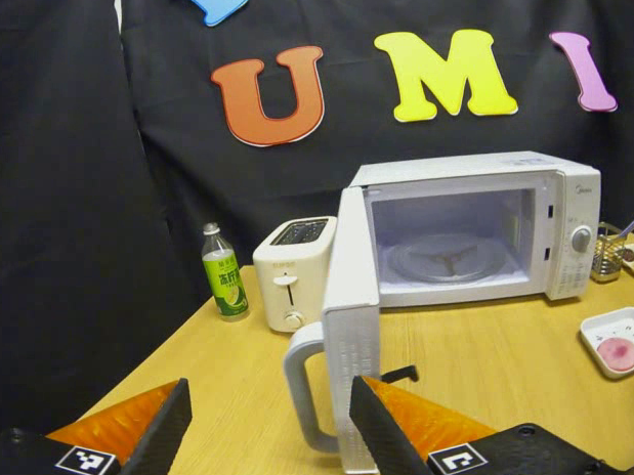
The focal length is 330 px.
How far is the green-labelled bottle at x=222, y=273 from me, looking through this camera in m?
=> It's 0.528 m away.
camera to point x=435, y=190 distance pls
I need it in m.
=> Roughly 0.427 m.
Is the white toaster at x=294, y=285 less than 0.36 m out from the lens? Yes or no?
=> No
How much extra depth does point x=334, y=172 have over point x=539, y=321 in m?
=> About 0.386 m.
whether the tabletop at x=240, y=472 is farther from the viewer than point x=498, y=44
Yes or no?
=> No
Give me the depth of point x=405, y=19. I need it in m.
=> The camera is 0.659 m from point x=405, y=19.
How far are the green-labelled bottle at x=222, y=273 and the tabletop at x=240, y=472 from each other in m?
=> Approximately 0.360 m.
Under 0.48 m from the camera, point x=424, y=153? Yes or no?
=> No
